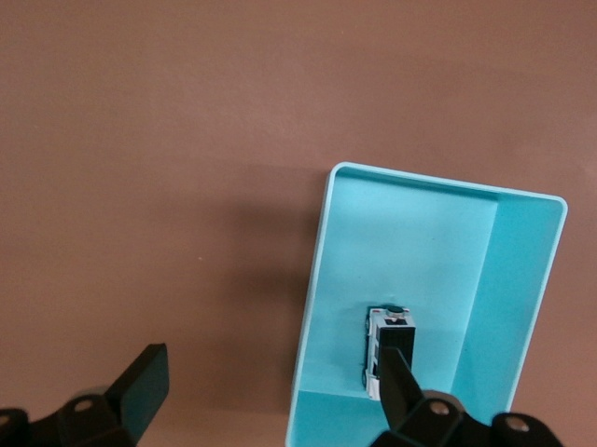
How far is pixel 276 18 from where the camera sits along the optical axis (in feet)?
1.339

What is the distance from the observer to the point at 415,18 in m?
0.415

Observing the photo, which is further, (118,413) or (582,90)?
(582,90)

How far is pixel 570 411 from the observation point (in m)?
0.516

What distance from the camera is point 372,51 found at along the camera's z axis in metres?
0.419

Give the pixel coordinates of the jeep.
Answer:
(376,346)

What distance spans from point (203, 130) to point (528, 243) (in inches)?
15.35

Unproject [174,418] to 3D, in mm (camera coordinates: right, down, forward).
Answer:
(-171, 264, 487)

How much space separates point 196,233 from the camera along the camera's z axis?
0.446m

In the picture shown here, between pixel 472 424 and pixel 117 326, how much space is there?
463mm

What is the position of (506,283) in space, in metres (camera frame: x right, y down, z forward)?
(0.242, 0.069, 0.421)

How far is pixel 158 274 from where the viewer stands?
452 mm

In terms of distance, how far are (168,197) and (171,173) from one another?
30 millimetres

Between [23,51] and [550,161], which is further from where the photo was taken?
[550,161]

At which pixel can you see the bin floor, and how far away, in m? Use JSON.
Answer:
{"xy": [410, 242], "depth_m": 0.459}

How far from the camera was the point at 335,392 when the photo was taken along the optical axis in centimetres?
49.1

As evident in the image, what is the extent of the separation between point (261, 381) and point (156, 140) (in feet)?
1.110

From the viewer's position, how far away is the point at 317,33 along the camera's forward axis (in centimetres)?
41.3

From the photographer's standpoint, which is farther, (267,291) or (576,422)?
(576,422)
